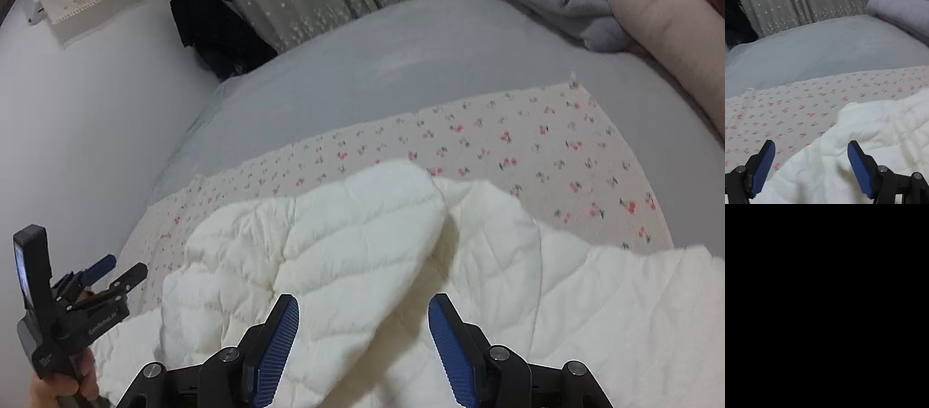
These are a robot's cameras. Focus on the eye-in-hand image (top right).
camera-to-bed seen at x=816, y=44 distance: 69 cm
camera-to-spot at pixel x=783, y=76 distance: 50 cm
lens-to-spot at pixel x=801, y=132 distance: 31 cm
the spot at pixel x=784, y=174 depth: 18 cm
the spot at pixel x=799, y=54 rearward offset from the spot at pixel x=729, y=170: 38 cm
